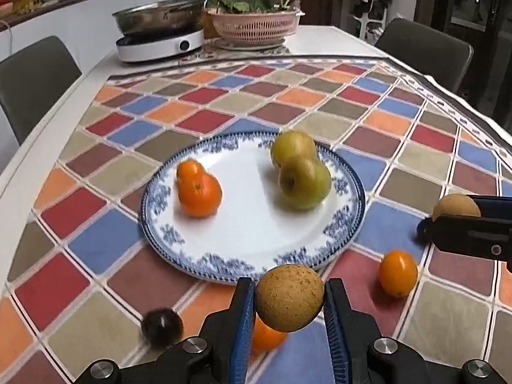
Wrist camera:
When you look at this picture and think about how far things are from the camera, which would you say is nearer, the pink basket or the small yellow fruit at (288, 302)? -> small yellow fruit
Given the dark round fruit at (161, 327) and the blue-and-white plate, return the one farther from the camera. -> blue-and-white plate
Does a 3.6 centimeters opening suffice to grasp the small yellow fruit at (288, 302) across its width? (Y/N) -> Y
